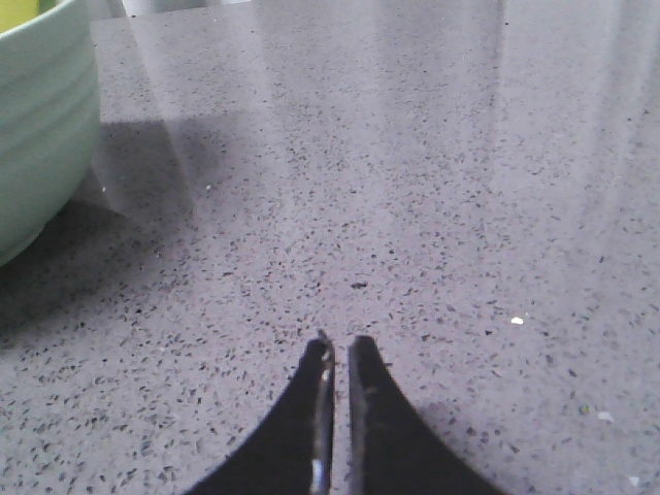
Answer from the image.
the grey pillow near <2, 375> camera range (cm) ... not in view
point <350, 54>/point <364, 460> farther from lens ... point <350, 54>
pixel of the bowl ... <36, 114>
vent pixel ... vent not visible
